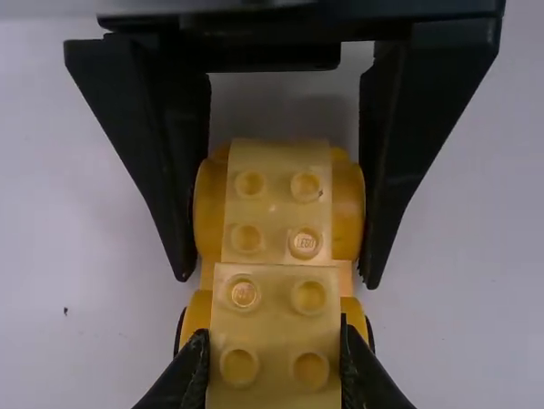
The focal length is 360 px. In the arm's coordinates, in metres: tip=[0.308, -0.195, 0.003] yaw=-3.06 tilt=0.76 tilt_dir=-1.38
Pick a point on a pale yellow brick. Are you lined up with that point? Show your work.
Pale yellow brick: at (277, 392)
Spot straight below the gripper: (273, 346)
Offset right in the image: about 0.007 m
Offset up in the image: about -0.006 m
Image right, in the arm's axes = (cos(yaw), sin(yaw)) = (cos(-3.06), sin(-3.06)) = (-0.997, -0.082)
Image up, in the arm's axes = (-sin(yaw), cos(yaw)) = (0.082, -0.997)
Move = offset right * image right + offset up * image up = 0.007 * (-0.997, -0.082) + (-0.006) * (0.082, -0.997) = (-0.007, 0.005) m
Goal = tip + move = (0.308, -0.195) + (-0.007, 0.005) = (0.301, -0.190) m
Distance to move = sqrt((-0.007)^2 + 0.005^2) = 0.009 m
Lined up (within 0.02 m)? 0.009 < 0.02, so yes
